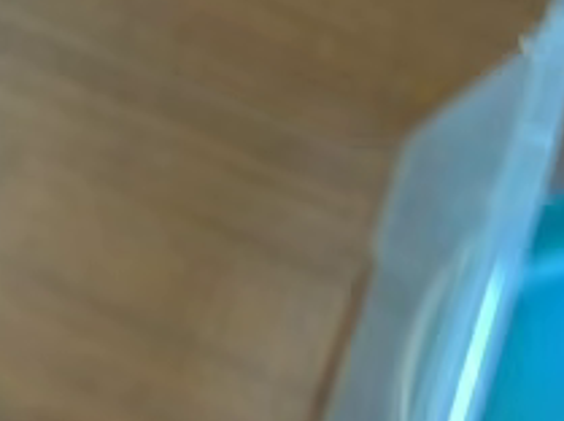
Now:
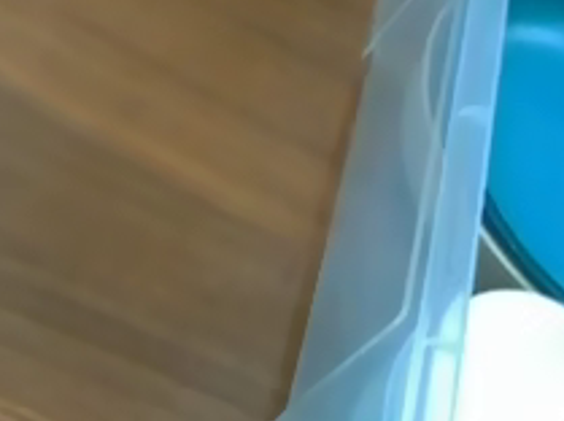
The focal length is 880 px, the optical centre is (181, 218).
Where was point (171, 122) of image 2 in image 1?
[129, 383]
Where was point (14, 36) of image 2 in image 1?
out of view
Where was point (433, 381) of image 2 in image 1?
out of view
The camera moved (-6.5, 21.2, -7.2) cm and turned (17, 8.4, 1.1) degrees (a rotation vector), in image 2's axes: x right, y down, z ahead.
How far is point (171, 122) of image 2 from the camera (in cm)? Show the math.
In image 1: (129, 383)
Lens distortion: small
Corrected for the turn = (129, 383) rotated by (-17, -8.4, -1.1) degrees = (-10, 688)
Shift in y = 688 - 122 = 566 px
Pixels from centre = 688 - 218 = 470 px
Depth = (focal length · move down - pixels from centre · move ahead) / shift = (880 · 21.2 - 470 · (-7.2)) / 566 = (18656 - (-3384)) / 566 = 22040 / 566 = 38.9 cm
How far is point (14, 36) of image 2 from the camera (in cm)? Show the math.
In image 1: out of view, so can't triangulate
Depth by eye ≈ 37.8 cm
